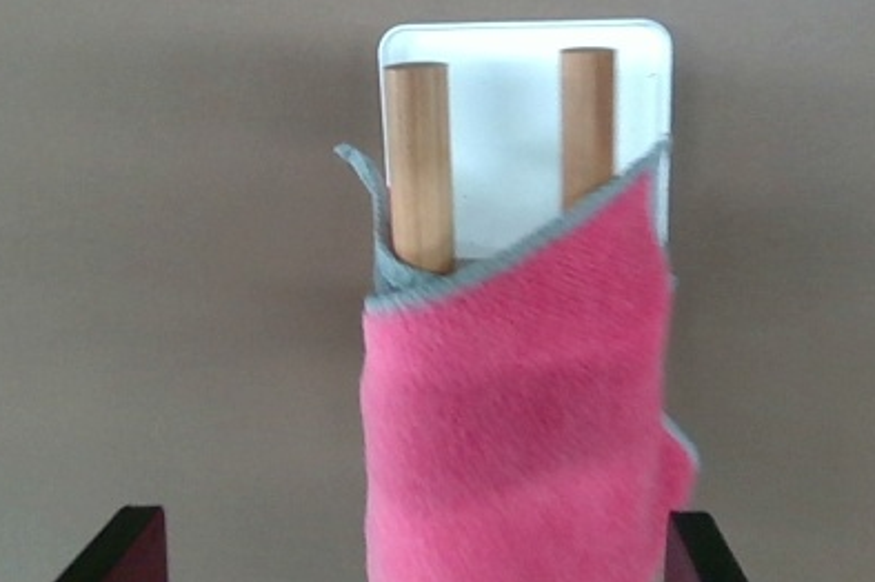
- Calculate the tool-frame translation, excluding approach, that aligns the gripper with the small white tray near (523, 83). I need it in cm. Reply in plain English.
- I'd say 2.8 cm right and 9.2 cm up.
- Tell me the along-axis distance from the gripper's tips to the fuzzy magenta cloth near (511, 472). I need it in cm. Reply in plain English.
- Approximately 5.9 cm.
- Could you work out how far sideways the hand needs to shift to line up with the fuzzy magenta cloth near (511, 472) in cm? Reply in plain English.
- That's 2.0 cm right.
